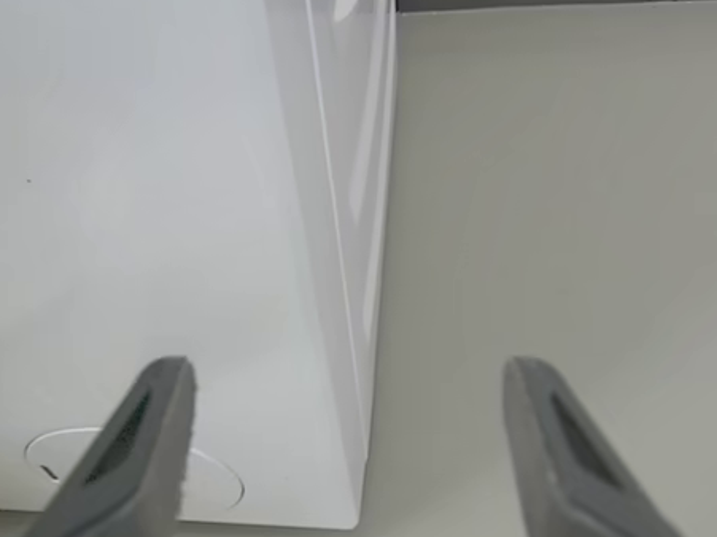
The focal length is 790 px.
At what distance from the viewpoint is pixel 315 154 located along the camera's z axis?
0.920 feet

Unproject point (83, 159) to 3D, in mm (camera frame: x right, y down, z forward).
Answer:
(-85, -34, 242)

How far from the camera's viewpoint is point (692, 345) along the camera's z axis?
53.1 centimetres

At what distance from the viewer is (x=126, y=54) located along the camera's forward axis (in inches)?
8.41

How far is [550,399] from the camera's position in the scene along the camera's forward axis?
10.1 cm

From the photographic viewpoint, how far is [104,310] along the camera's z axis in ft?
0.973

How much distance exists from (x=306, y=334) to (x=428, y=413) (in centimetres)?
23.5

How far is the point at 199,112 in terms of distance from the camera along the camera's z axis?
0.227 meters

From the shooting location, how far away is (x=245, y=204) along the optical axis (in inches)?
9.89

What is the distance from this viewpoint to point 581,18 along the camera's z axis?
2.638ft

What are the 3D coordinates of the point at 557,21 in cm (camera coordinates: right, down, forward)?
(19.6, -24.5, 80.5)

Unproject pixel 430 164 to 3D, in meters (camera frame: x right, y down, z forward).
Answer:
(0.060, -0.089, 0.684)

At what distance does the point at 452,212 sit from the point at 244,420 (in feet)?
1.105

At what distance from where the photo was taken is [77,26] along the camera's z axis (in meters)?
0.208

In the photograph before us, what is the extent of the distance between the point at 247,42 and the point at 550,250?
0.432 meters
